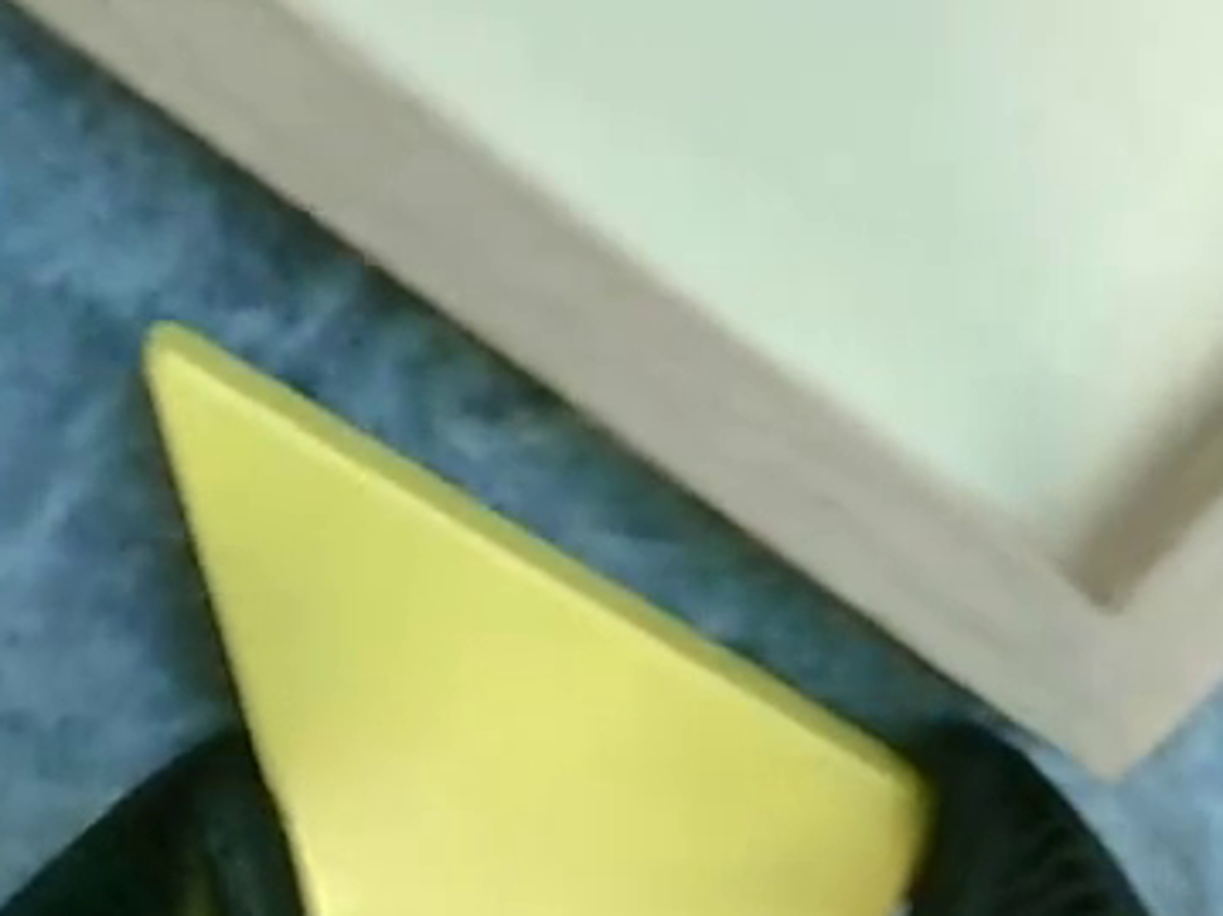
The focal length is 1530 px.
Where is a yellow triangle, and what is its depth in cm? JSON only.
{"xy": [597, 859], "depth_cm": 10.9}
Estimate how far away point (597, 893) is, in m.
0.110
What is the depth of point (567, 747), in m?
0.106
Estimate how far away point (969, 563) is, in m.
0.109
